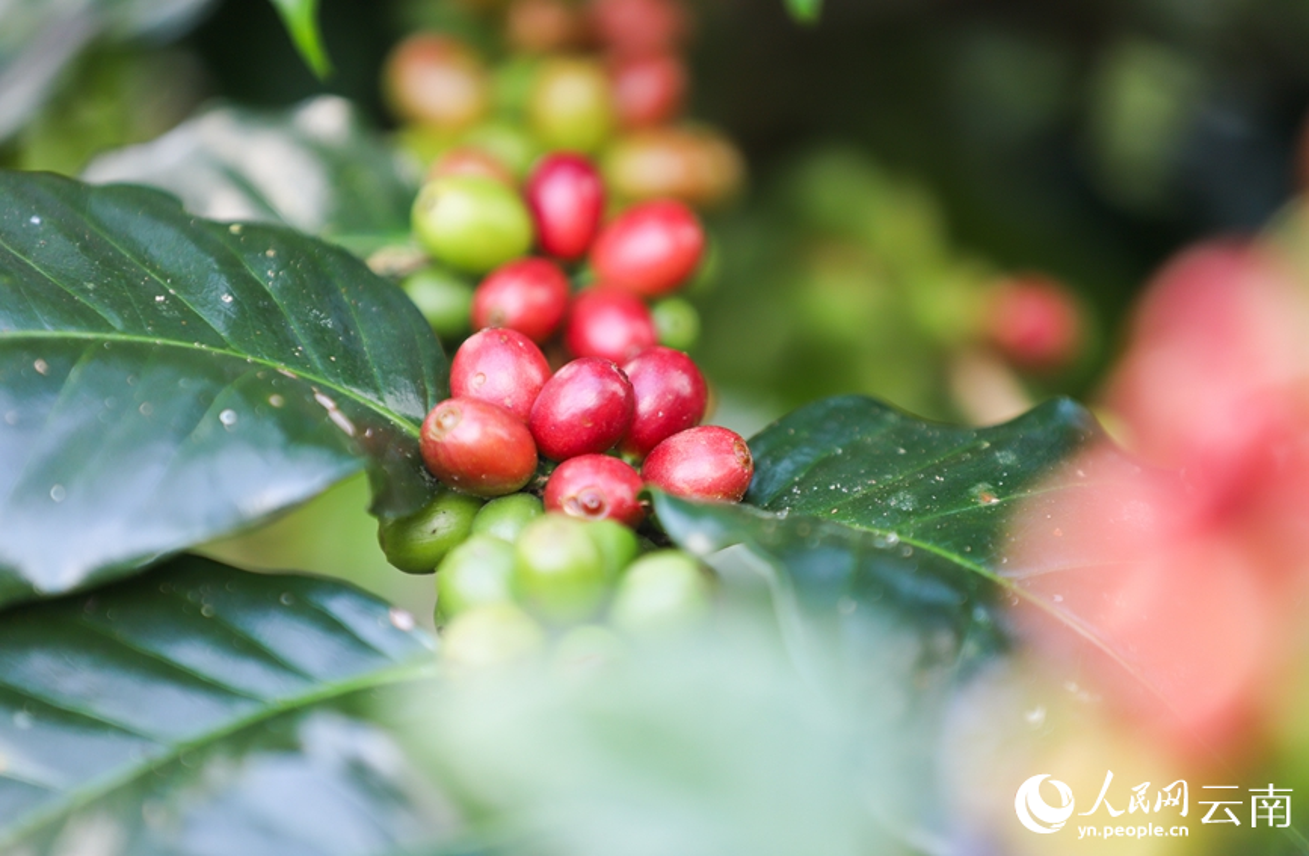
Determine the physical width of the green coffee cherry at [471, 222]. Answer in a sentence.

It measures about 1.4 cm.

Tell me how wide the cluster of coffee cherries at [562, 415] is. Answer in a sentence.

I'd estimate 3.6 cm.

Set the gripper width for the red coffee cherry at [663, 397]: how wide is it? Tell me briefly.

Looks like 1.3 cm.

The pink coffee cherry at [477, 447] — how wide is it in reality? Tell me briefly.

1.3 cm or so.

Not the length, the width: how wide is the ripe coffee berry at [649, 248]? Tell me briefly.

Around 1.4 cm across.

